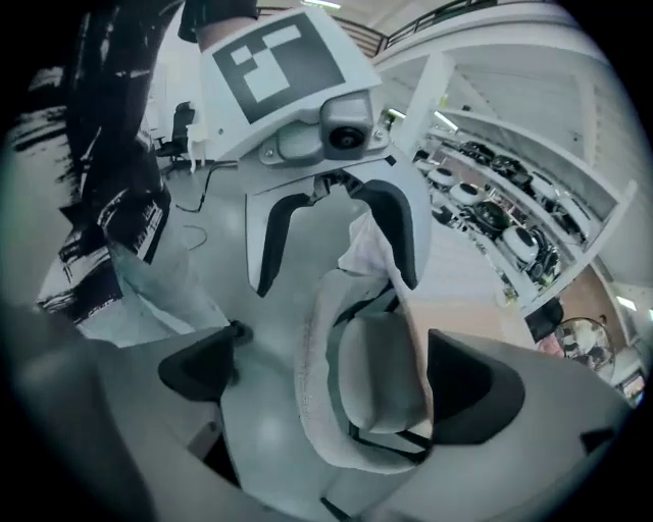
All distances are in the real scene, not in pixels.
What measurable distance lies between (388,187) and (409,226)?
37 millimetres

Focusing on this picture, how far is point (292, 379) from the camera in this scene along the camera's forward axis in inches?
28.06

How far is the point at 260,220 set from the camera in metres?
0.122

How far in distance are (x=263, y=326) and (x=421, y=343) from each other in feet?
2.952

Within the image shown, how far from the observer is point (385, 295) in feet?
1.699

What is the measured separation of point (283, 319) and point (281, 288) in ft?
0.748

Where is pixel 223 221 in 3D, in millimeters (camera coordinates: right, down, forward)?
(-993, -350, 1331)

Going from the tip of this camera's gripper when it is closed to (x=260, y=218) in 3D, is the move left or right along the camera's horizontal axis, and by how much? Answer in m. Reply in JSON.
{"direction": "left", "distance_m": 0.047}

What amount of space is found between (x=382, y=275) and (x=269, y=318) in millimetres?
771

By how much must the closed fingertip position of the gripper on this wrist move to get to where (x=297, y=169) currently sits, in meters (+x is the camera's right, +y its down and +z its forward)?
(-0.015, -0.123, 0.005)

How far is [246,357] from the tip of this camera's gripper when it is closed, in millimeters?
939

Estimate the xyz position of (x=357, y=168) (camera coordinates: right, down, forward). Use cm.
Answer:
(2.5, -6.9, 10.9)

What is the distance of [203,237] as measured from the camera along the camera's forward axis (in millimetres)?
1179

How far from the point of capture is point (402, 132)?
5.164 feet

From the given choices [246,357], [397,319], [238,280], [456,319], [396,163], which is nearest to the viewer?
[396,163]

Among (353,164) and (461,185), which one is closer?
(353,164)

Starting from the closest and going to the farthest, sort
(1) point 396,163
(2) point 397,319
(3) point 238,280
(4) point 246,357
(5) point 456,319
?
1. (1) point 396,163
2. (5) point 456,319
3. (2) point 397,319
4. (4) point 246,357
5. (3) point 238,280

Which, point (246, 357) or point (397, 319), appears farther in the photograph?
point (246, 357)

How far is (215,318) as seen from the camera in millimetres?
608

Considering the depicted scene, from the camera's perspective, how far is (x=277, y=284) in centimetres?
106.8

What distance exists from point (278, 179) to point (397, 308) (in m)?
0.660

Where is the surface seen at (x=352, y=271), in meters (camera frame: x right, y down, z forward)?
(0.121, 0.064, 0.686)

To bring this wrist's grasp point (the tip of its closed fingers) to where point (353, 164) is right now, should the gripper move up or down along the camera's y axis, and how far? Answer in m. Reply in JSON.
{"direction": "up", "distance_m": 0.125}

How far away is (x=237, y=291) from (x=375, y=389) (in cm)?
99.8

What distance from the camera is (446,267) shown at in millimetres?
418

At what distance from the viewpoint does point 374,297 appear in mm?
512
